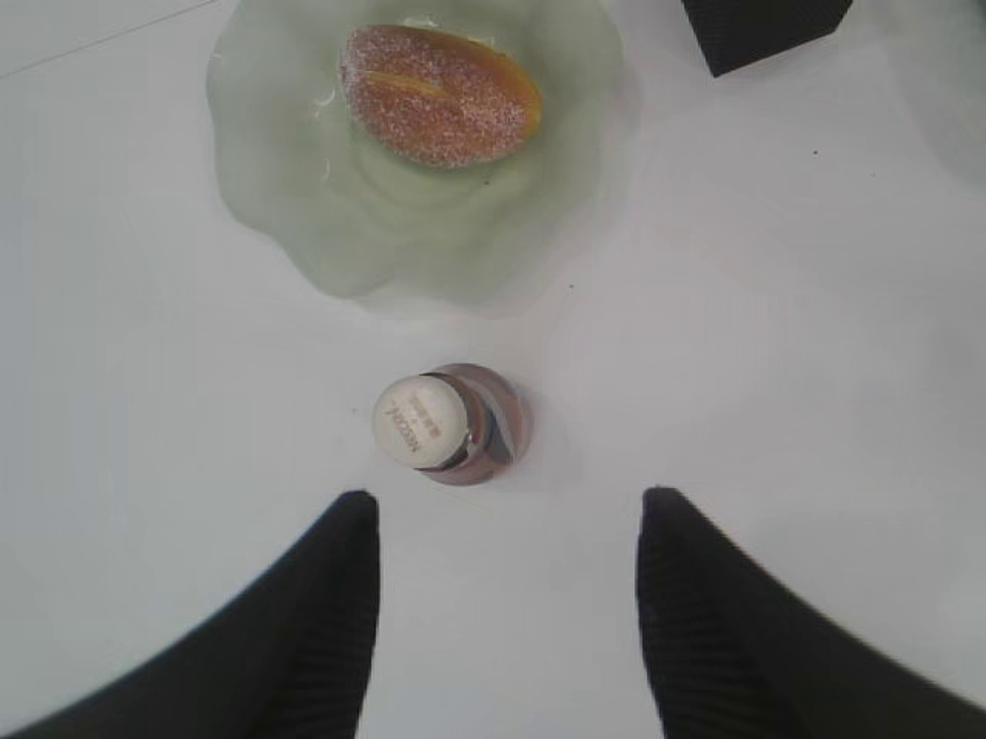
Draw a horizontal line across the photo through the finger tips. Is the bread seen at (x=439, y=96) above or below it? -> Above
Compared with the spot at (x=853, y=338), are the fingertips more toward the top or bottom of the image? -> Bottom
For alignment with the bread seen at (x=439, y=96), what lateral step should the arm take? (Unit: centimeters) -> Left 3.1 cm
